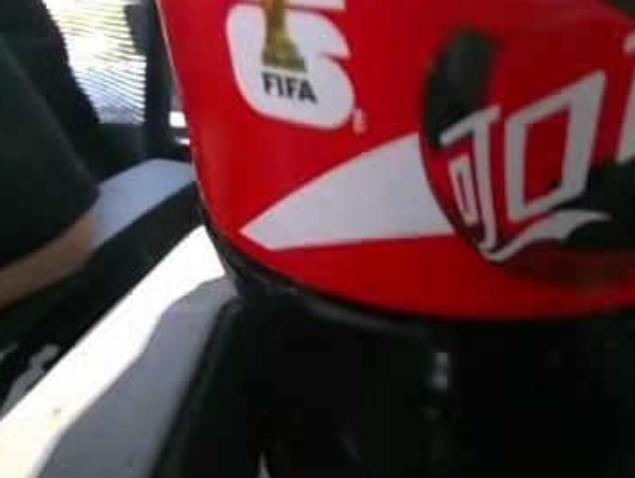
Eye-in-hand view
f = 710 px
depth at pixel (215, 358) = 7.2 centimetres
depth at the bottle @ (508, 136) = 5.5 centimetres
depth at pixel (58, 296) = 44.4 centimetres
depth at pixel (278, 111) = 5.9 centimetres
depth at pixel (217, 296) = 8.0 centimetres
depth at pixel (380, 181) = 5.7 centimetres
